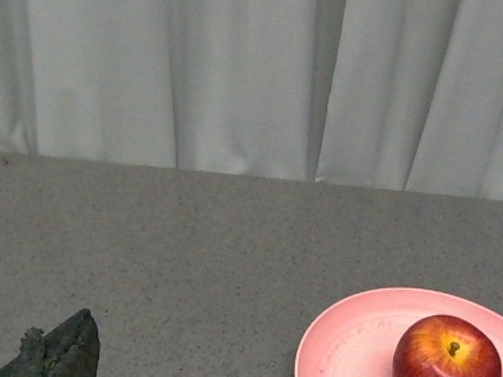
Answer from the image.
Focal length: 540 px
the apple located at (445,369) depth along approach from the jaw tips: 204 millimeters.
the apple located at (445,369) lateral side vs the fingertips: Right.
